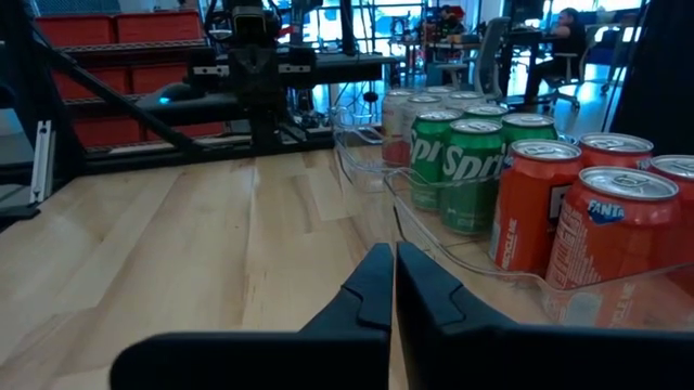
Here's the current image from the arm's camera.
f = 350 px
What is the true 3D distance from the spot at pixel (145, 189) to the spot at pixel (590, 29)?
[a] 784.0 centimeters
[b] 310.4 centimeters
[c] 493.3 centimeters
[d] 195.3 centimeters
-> c
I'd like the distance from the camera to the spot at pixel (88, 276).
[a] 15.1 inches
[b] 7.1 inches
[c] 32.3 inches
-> a
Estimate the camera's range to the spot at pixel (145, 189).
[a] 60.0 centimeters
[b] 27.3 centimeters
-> a
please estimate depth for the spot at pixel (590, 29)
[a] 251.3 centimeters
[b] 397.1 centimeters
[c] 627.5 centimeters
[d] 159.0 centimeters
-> b
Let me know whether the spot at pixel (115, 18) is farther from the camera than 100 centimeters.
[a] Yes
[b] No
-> a
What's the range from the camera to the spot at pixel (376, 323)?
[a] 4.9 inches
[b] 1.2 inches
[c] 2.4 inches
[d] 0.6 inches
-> c
